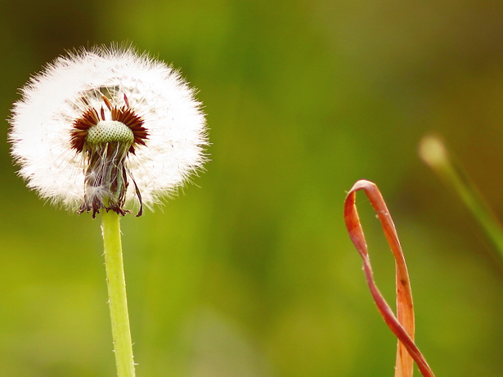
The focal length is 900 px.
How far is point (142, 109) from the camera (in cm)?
20.9
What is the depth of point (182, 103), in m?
0.21
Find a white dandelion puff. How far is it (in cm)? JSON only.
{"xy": [107, 132], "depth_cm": 19.3}
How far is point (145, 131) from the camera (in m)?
0.21
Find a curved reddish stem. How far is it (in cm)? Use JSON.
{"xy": [389, 313], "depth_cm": 17.1}
